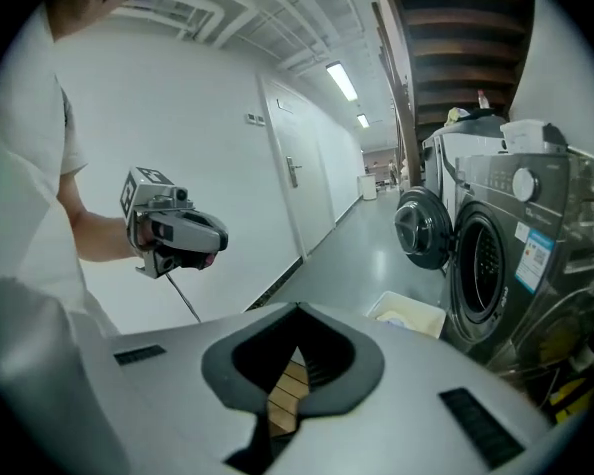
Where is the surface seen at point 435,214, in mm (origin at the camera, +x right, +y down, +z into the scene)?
(684, -107, 582)

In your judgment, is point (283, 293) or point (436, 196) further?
point (283, 293)

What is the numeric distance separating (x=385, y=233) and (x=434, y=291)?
1.198 m

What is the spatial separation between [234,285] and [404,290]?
121.7cm

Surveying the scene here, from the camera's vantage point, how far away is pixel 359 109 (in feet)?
10.093

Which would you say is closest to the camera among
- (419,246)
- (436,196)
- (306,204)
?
(436,196)

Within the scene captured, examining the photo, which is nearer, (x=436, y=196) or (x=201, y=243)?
(x=201, y=243)

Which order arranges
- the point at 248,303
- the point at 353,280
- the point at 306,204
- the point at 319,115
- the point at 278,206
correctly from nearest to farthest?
the point at 248,303 → the point at 353,280 → the point at 278,206 → the point at 306,204 → the point at 319,115

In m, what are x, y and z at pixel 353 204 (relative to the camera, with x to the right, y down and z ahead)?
(1.460, -0.850, 3.705)

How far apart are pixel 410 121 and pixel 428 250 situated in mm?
1714

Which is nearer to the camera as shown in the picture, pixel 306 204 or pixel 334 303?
pixel 334 303

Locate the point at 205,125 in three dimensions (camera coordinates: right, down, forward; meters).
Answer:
(-0.609, -0.730, 0.765)

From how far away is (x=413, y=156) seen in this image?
4.684ft

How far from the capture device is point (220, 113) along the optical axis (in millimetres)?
837

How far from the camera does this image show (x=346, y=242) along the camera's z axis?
1954 mm

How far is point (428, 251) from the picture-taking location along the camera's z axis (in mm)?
670

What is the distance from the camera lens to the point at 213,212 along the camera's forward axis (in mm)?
871

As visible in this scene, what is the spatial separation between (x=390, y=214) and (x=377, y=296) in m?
2.180

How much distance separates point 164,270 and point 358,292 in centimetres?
117.4

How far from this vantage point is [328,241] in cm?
212.4

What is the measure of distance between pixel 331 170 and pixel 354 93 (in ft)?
4.908

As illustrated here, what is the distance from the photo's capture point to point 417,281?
0.965 m

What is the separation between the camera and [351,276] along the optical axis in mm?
1280
